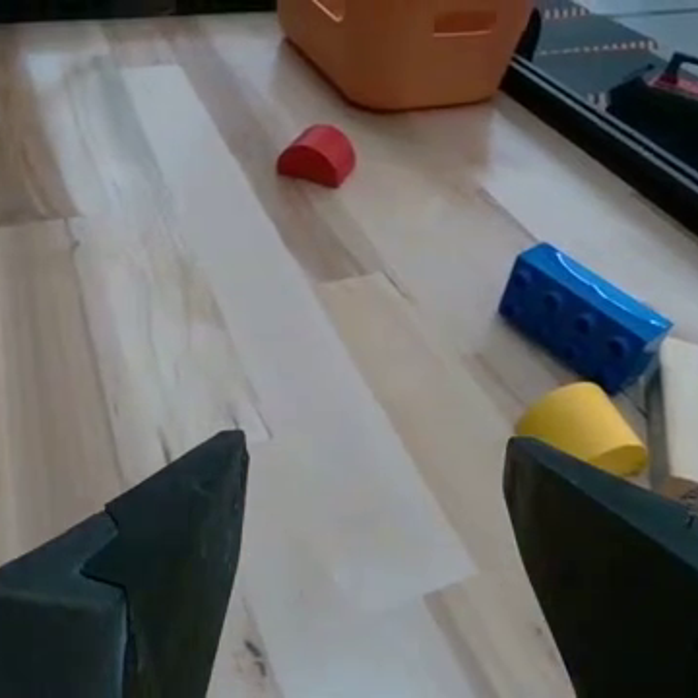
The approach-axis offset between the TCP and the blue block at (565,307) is 0.15 meters.
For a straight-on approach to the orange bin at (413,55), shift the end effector 0.05 meters to the right and 0.09 meters up.
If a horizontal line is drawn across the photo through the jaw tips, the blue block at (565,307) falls above it.
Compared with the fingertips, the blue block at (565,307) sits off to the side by 0.09 meters to the right.
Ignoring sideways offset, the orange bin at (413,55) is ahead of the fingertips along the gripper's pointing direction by 0.34 meters.
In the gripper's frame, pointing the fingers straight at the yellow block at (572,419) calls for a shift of 0.08 meters to the right and 0.04 meters down.
